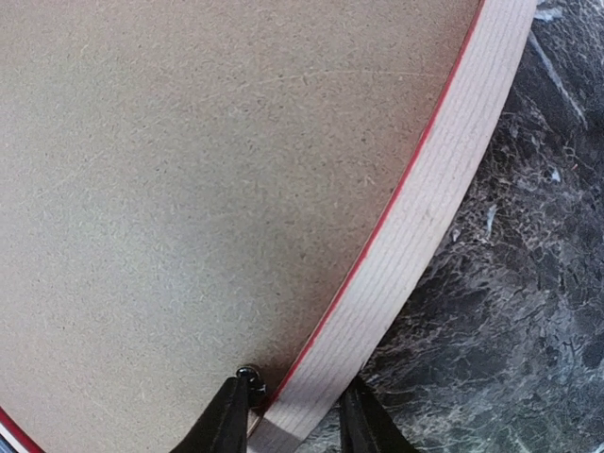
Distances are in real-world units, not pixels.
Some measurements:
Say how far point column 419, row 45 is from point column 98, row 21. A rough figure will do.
Around 5 in.

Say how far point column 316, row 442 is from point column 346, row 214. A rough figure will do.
Around 3 in.

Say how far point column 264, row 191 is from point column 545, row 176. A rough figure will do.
Around 4 in.

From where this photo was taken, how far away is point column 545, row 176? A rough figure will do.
Around 3 in.

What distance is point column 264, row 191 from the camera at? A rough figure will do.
Around 4 in.

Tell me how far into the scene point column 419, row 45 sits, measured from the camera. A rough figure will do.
Around 3 in.

